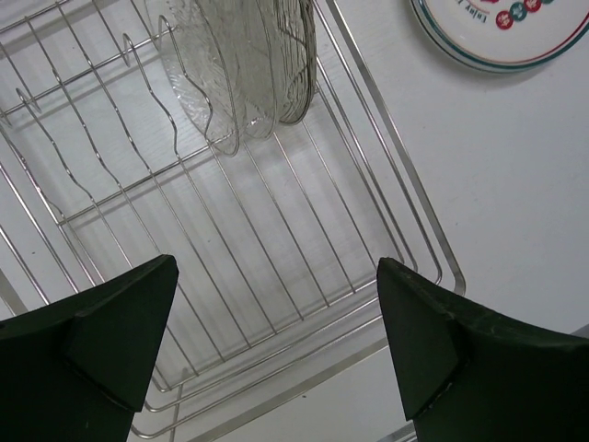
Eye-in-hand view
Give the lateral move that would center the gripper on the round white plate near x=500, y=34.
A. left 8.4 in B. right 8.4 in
B. right 8.4 in
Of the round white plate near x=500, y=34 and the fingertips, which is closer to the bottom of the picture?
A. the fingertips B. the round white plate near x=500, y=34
A. the fingertips
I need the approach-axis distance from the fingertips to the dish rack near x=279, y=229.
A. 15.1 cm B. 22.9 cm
A. 15.1 cm
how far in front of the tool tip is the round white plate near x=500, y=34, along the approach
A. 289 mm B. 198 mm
A. 289 mm
